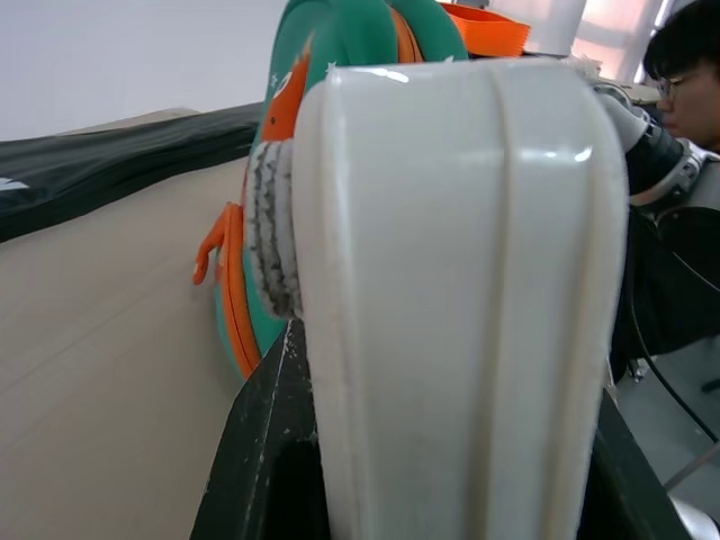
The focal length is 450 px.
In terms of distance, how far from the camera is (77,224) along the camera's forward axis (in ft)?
1.47

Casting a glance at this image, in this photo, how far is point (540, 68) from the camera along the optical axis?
0.06m

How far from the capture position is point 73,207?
0.46 meters

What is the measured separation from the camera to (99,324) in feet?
1.07

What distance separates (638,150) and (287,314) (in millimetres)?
371

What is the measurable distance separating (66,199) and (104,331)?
21.0 centimetres

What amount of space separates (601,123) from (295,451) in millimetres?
61

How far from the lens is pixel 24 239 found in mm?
409

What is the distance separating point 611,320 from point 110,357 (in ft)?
1.05

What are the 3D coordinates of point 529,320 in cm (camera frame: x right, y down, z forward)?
(2.3, 0.7, 6.1)

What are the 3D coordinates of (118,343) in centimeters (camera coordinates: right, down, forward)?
(-17.0, 5.1, 31.1)

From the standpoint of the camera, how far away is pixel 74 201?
0.46 metres

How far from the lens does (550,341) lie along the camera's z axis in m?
0.06

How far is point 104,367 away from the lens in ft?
0.96

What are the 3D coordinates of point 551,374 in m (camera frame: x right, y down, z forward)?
(0.027, 0.015, 0.063)

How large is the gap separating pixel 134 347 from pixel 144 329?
0.02 metres

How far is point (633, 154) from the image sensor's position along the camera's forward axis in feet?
1.12
